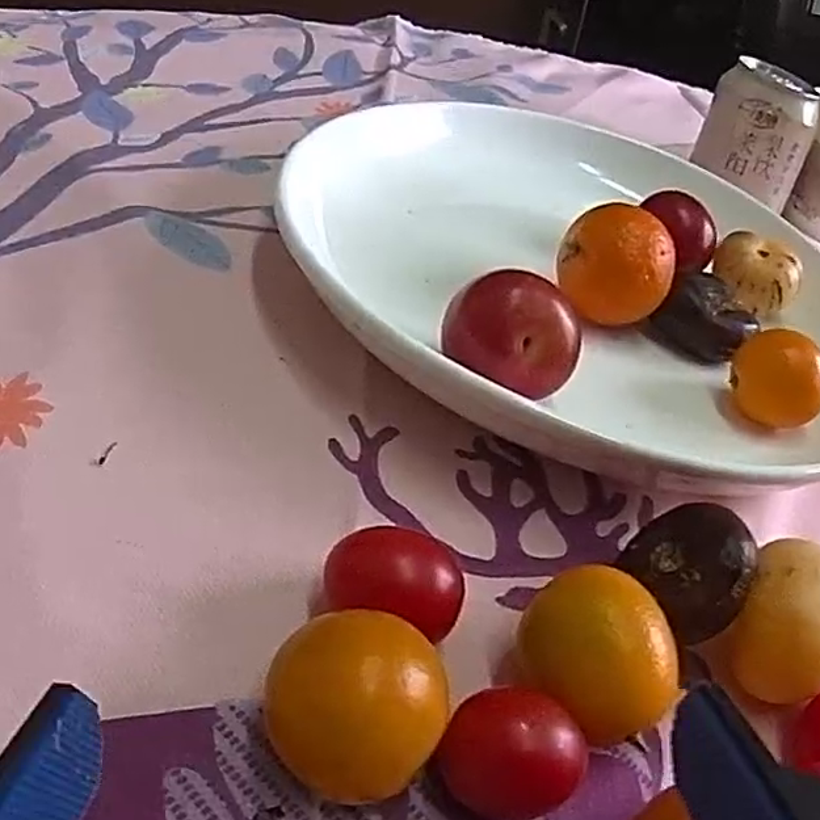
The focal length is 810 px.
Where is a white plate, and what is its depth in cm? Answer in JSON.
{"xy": [399, 201], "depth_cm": 32.7}
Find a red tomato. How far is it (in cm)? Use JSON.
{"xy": [385, 568], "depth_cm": 17.4}
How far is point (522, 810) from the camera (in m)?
0.152
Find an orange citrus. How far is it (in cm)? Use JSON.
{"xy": [356, 693], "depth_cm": 14.4}
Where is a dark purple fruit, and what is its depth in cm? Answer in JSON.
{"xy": [692, 556], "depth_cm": 18.6}
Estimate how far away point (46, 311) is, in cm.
24.9
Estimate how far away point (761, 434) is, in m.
0.266
